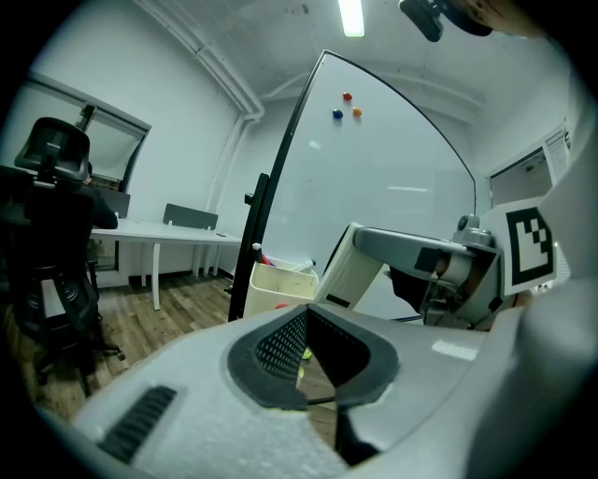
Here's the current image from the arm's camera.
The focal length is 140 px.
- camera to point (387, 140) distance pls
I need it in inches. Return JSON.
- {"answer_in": 13.2}
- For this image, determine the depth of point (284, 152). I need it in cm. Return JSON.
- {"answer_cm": 28.3}
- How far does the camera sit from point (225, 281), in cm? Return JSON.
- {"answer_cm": 209.6}
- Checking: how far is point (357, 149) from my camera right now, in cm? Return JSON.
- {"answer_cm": 31.7}
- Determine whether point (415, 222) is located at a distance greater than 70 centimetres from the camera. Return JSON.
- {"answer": false}
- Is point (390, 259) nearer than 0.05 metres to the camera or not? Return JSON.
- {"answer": false}
